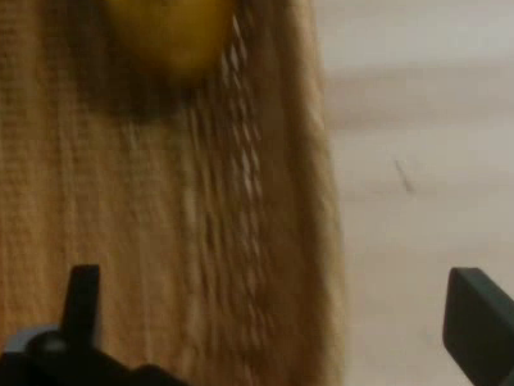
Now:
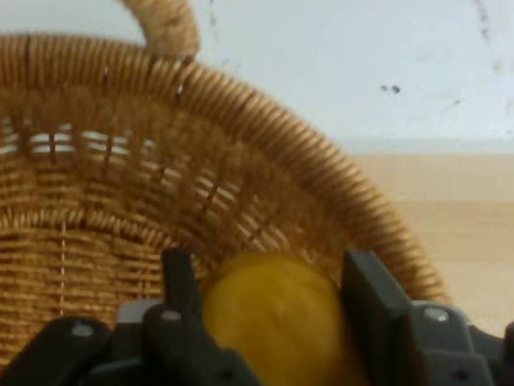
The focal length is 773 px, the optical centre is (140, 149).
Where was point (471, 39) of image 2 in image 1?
out of view
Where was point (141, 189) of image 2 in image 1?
out of view
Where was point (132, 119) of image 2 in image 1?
out of view
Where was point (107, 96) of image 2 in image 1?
out of view
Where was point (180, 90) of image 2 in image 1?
out of view
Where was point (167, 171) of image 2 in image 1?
out of view
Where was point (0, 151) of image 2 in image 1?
out of view
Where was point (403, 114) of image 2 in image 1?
out of view
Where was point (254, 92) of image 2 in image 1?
out of view
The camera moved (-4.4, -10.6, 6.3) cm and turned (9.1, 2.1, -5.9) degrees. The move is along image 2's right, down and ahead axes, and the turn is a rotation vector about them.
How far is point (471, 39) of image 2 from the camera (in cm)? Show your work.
Match in image 1: out of view, so can't triangulate
Estimated depth ≈ 34.6 cm
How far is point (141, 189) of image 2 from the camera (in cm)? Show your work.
Match in image 1: out of view, so can't triangulate
Estimated depth ≈ 29.6 cm
